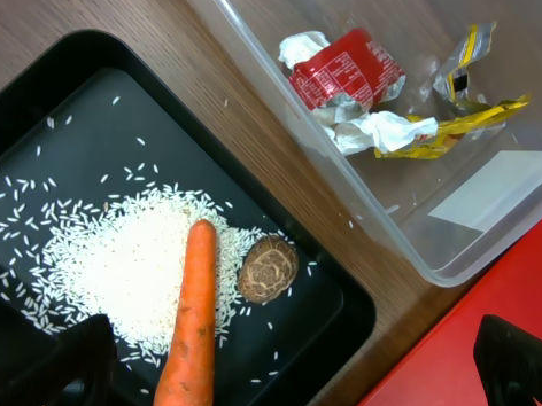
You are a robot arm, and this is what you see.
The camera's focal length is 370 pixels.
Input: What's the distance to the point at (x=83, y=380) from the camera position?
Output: The point at (x=83, y=380) sits about 8.6 centimetres away.
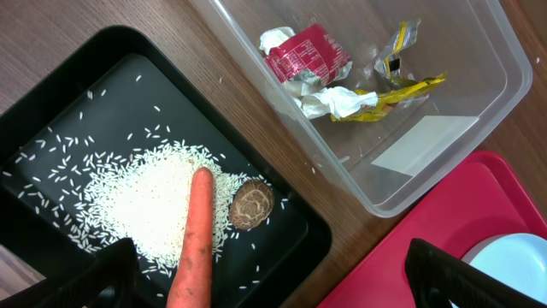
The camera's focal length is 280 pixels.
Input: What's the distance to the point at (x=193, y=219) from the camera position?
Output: The point at (x=193, y=219) sits about 24.6 centimetres away.
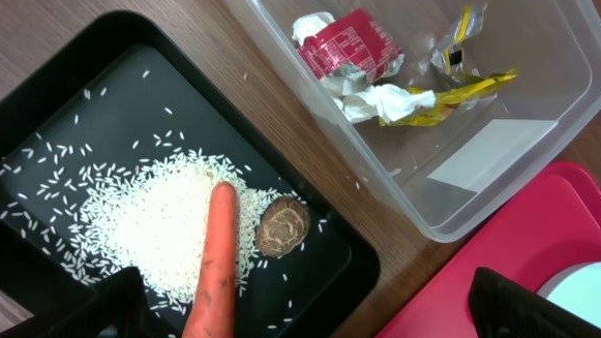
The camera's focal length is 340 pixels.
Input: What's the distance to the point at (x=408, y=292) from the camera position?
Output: The point at (x=408, y=292) sits about 31.5 centimetres away.
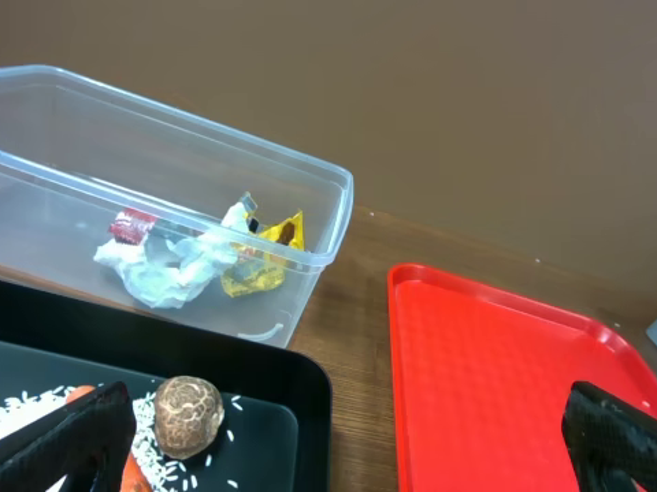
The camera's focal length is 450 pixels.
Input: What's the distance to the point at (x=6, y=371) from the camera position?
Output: The point at (x=6, y=371) sits about 26.2 centimetres away.
